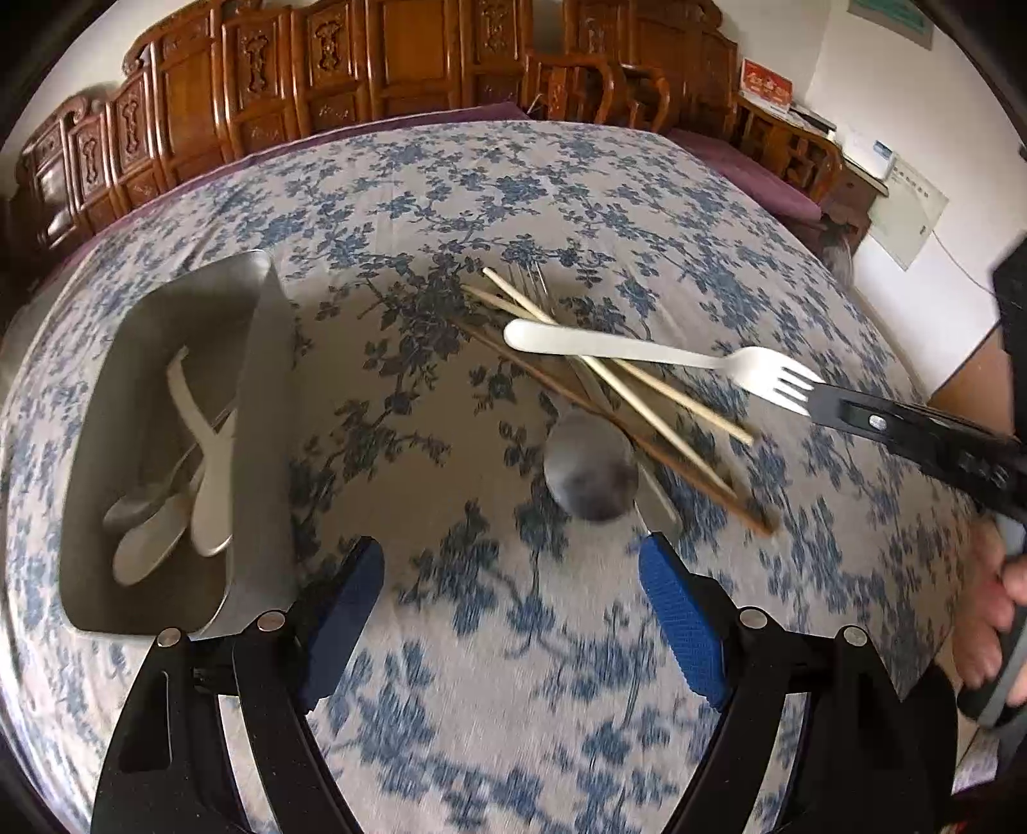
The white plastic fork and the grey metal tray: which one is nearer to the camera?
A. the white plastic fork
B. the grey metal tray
B
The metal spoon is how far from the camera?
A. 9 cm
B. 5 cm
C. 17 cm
C
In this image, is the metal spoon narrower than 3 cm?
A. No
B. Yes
A
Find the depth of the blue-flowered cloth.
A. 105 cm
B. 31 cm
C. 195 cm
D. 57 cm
B
